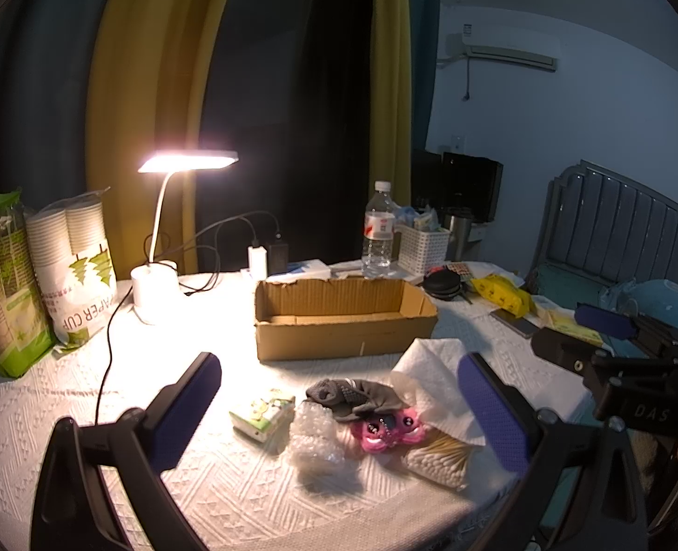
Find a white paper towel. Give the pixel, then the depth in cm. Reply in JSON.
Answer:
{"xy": [437, 375], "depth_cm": 26.2}

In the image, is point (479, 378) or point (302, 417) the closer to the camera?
point (479, 378)

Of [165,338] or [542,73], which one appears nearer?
[165,338]

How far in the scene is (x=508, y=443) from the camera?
6.5 cm

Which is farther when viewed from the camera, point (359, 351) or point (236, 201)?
point (236, 201)

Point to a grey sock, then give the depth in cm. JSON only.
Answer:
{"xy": [355, 398], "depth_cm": 30.0}

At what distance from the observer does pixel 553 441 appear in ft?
0.17

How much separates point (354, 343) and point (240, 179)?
2.405 ft

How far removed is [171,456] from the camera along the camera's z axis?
0.06 m

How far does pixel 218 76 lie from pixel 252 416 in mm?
923

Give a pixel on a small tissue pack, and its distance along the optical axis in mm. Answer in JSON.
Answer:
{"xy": [262, 416], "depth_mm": 254}

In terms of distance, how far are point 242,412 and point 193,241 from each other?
54.9cm

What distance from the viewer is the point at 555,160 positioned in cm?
158.2

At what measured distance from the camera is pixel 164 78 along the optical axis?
1.473 ft

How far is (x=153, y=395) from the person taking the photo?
269 mm

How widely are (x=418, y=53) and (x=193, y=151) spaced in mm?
1767

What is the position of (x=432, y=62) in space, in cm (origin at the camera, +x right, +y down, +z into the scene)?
(61.0, -139.3, 140.9)

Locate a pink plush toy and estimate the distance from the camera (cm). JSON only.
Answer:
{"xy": [385, 428], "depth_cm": 24.8}

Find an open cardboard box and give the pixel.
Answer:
(344,316)

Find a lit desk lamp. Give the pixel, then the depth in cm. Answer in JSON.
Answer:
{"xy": [162, 272], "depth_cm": 43.3}

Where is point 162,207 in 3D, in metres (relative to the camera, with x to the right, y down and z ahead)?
(-0.422, -0.161, 0.574)

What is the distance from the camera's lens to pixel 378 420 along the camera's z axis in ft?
0.84

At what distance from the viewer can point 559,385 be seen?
12.84 inches
